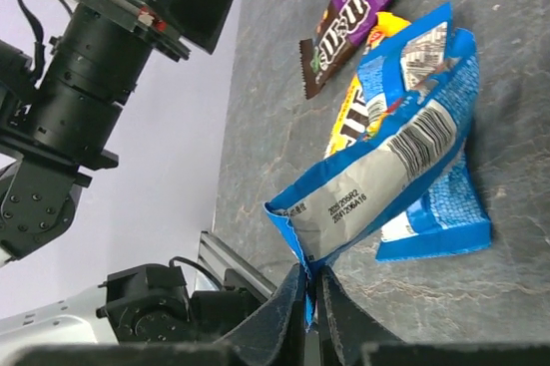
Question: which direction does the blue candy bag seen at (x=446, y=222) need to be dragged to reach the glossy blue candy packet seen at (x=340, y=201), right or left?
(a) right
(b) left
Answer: b

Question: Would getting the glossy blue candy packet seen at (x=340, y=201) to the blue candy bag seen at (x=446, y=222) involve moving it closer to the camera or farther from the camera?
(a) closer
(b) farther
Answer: b

